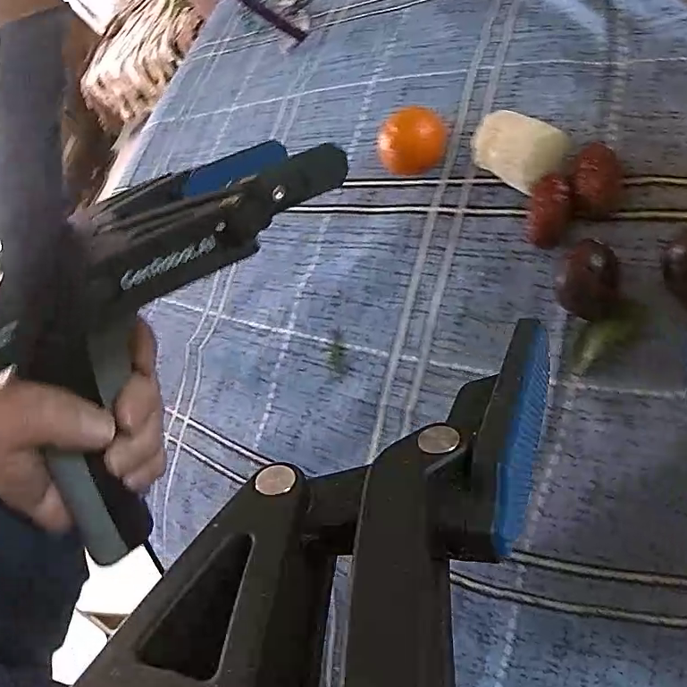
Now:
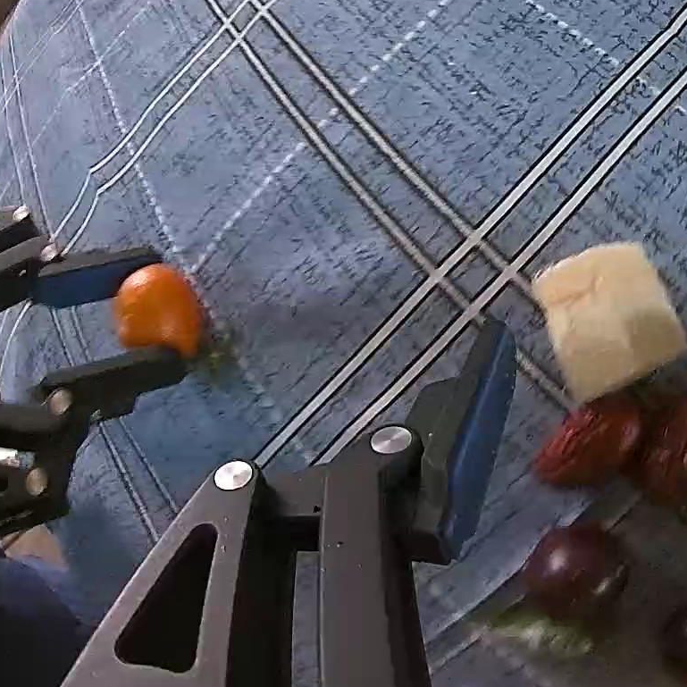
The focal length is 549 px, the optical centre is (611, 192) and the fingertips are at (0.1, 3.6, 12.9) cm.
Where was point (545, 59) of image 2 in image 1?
[430, 92]
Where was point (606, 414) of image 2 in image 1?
[542, 183]
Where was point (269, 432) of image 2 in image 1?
[385, 366]
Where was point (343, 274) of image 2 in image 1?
[382, 247]
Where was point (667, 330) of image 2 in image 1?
[556, 135]
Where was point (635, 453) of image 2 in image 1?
[570, 193]
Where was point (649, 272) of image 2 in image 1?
[523, 114]
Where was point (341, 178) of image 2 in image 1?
[358, 212]
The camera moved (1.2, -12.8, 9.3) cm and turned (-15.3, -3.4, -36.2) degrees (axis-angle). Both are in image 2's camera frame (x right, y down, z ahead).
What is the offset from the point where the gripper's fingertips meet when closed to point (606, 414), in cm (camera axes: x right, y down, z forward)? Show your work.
Same point in image 1: (542, 183)
Lens distortion: small
Corrected for the turn = (542, 183) rotated by (15.3, 3.4, 36.2) degrees = (636, 11)
Disparity in y = 11 - 414 = -403 px
Pixels from centre = 11 - 192 = -181 px
Depth = (focal length · move down - pixels from centre · move ahead) / disparity = (549 · (-12.8) - (-181) · 9.3) / (-403) = (-7027.2 - (-1683.3)) / (-403) = -5343.9 / (-403) = 13.3 cm
Right of the camera ≈ -0.1 cm
Down from the camera ≈ 5.7 cm
From the fingertips = (right, down, depth) - fingertips = (-0.1, 5.7, 13.3) - (0.1, 3.6, 12.9) = (-0.2, 2.1, 0.4) cm
Between the fingers? no
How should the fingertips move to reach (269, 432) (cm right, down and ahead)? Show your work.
Same point in image 1: (385, 366)
Lens distortion: too large to triangulate
Estimated depth ≈ 13.9 cm
Right of the camera ≈ -11.0 cm
Down from the camera ≈ 7.7 cm
From the fingertips = (right, down, depth) - fingertips = (-11.0, 7.7, 13.9) - (0.1, 3.6, 12.9) = (-11.1, 4.1, 1.0) cm
Between the fingers? no
